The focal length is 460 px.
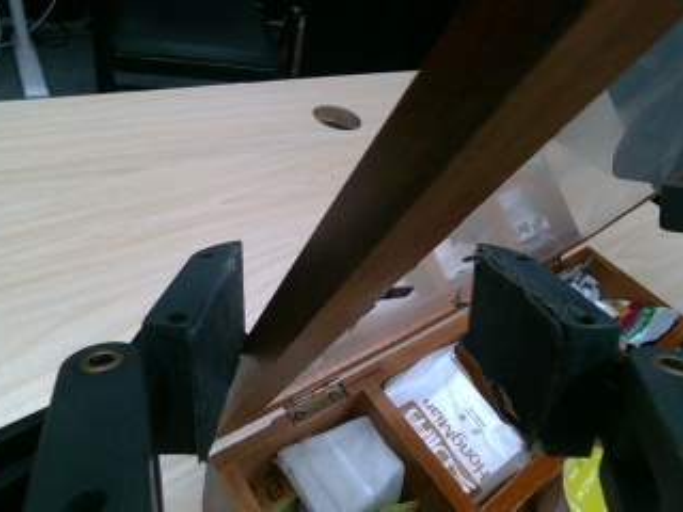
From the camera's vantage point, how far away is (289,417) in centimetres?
16.6

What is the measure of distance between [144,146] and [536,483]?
328 mm

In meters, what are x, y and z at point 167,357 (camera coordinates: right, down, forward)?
(-0.027, 0.015, 0.069)

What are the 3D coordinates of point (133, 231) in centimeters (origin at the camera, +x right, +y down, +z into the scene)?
(-12.8, -1.5, 27.9)

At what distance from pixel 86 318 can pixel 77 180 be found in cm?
12.0

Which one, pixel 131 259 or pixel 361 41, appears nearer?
pixel 131 259

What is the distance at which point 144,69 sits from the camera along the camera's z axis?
3.251 feet

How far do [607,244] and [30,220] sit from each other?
43.9 cm

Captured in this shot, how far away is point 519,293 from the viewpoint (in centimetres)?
7.9

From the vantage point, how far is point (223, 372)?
0.083m

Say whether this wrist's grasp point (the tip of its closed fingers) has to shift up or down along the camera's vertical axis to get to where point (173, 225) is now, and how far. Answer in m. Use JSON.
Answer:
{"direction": "up", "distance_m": 0.027}

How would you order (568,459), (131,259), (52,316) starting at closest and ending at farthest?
(568,459) < (52,316) < (131,259)

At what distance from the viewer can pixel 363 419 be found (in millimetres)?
180

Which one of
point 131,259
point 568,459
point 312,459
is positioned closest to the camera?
point 312,459

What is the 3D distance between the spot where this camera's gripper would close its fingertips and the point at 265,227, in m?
0.208

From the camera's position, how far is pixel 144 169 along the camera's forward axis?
0.325 meters

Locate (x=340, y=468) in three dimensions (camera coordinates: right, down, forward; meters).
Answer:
(-0.001, 0.074, 0.161)

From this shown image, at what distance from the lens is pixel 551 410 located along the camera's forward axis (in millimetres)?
72

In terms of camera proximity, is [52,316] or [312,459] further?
[52,316]

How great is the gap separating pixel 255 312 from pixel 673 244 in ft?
1.309

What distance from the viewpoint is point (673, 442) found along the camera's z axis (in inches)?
2.07

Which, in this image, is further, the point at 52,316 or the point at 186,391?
the point at 52,316

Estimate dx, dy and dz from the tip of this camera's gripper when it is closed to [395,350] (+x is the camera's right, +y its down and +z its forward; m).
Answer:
(0.019, 0.033, 0.085)

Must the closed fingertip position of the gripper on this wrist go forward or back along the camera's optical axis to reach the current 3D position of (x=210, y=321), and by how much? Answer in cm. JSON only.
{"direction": "back", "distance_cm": 3.8}

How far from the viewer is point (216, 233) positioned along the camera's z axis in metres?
0.297

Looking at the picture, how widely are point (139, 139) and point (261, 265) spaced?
0.157 meters

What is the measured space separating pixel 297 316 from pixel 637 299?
10.75 inches
